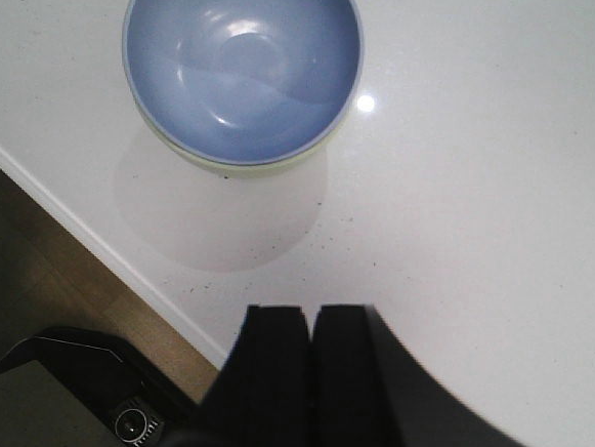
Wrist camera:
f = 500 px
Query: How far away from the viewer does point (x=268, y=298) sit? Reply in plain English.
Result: I'd estimate 314 mm.
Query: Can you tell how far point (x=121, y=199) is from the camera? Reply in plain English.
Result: Depth: 328 mm.
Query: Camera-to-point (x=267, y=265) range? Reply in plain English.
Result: I'd estimate 320 mm.
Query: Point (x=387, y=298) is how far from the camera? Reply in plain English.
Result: Approximately 318 mm.
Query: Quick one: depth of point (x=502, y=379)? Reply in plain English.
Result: Roughly 308 mm.
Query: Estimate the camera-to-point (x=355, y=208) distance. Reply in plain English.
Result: It's about 335 mm away.
